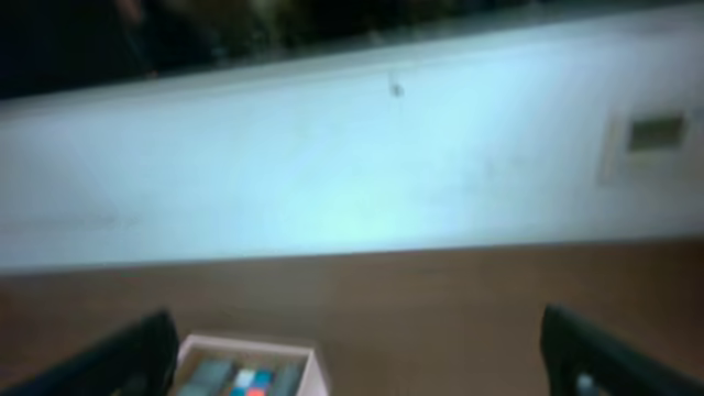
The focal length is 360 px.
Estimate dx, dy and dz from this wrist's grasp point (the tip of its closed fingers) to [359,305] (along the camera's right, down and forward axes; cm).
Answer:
(1.8, 15.6, 53.4)

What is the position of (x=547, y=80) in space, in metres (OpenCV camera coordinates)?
(0.312, -0.182, 0.557)

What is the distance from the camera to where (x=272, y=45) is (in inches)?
22.71

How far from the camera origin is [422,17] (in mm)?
535

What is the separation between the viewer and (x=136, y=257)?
835 millimetres

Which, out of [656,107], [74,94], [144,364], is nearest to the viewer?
[144,364]

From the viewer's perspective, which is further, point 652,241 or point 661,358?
point 652,241

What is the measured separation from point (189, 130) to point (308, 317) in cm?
40.1

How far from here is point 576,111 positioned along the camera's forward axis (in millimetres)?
577

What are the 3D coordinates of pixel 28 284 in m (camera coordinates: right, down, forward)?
(-0.756, 0.207, 0.833)

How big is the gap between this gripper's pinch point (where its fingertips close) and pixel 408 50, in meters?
0.533

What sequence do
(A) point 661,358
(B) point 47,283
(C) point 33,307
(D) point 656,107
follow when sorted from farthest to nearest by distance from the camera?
(B) point 47,283
(C) point 33,307
(D) point 656,107
(A) point 661,358

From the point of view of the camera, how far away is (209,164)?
0.687m

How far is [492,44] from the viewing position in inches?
21.15

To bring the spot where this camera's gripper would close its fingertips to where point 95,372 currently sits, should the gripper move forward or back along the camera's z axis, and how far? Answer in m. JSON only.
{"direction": "back", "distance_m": 0.030}

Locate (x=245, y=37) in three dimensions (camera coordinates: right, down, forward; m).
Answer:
(-0.167, -0.257, 0.575)

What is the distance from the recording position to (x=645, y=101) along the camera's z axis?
56.0 centimetres

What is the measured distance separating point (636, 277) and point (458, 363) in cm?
34.7

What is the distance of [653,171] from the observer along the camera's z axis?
2.028ft

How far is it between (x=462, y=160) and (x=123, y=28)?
24.25 inches

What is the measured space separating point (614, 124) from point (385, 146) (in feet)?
1.240

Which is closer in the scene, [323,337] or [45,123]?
[323,337]

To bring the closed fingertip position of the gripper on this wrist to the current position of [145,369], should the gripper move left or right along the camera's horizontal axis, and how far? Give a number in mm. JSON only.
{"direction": "left", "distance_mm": 46}

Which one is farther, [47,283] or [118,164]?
[47,283]

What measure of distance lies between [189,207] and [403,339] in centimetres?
50.0

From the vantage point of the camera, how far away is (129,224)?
78.4cm

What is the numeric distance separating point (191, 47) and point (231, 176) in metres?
0.237
